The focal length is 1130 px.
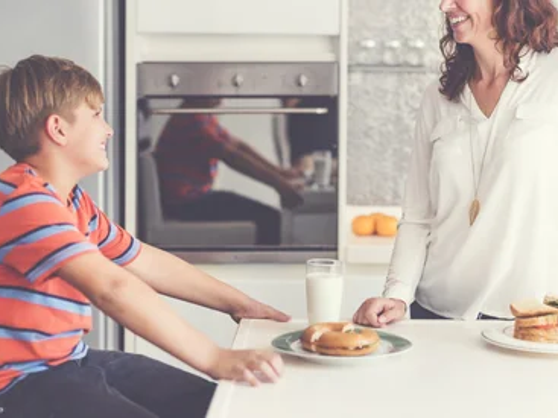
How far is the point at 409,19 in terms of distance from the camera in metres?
3.70

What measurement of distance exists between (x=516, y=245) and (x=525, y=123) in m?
0.23

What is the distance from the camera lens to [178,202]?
335 centimetres

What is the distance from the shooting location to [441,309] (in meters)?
2.24

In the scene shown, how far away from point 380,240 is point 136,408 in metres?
1.77

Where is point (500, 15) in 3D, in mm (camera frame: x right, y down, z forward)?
(425, -370, 2146)

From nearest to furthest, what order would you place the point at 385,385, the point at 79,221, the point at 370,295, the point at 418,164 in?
1. the point at 385,385
2. the point at 79,221
3. the point at 418,164
4. the point at 370,295

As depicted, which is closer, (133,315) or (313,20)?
(133,315)

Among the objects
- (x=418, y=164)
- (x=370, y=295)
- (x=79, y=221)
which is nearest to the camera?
(x=79, y=221)

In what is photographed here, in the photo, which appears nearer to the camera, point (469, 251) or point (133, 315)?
point (133, 315)

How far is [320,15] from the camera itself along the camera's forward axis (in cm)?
329

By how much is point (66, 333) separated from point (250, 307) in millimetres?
377

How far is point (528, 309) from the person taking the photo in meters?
1.70

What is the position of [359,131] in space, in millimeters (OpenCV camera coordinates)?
(269, -259, 3771)

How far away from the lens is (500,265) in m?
2.12

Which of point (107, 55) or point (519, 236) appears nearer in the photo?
point (519, 236)

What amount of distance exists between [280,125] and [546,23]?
127cm

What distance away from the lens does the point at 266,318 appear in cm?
201

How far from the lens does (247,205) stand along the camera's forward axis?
11.0 ft

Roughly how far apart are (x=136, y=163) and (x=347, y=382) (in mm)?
1931

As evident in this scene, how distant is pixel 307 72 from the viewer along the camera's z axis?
3.30m

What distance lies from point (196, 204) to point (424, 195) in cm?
120

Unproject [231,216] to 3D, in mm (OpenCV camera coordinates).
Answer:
(-140, 23, 3364)
